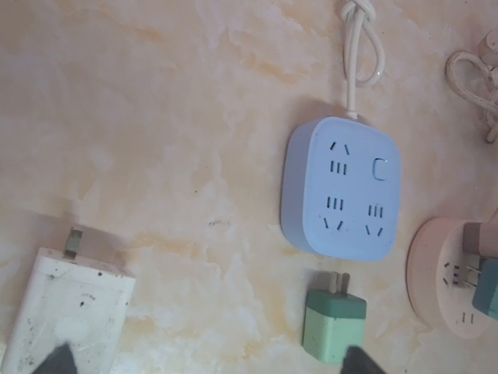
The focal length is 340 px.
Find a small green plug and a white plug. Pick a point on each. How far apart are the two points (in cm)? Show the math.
Small green plug: at (334, 321), depth ≈ 25.3 cm
White plug: at (72, 299), depth ≈ 17.9 cm
Difference across the image ≈ 16.9 cm
Depth difference = 25.3 − 17.9 = 7.4 cm
Distance = √(difference across the image² + depth difference²) = √(16.9² + 7.4²) = 18.4 cm
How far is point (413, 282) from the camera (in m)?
0.316
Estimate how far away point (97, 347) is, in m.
0.183
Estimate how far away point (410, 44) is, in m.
0.342
